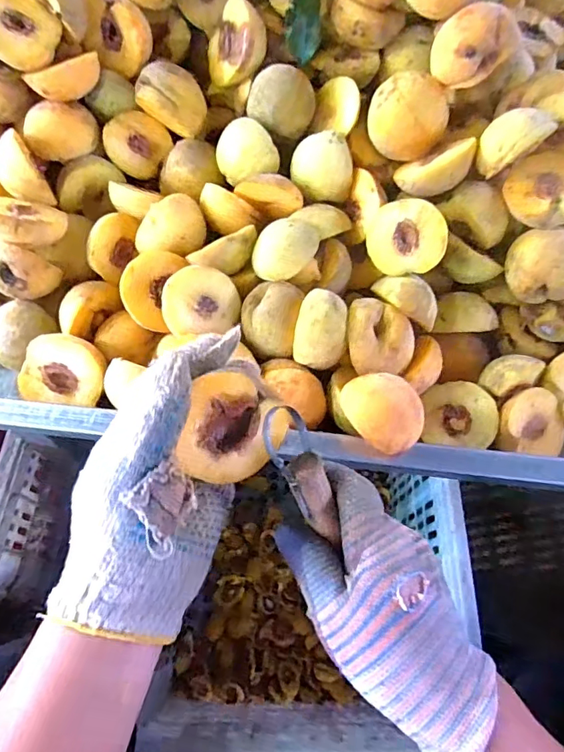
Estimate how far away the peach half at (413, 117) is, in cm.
42.1
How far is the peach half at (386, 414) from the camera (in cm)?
37.8
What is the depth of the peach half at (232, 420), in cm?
28.3
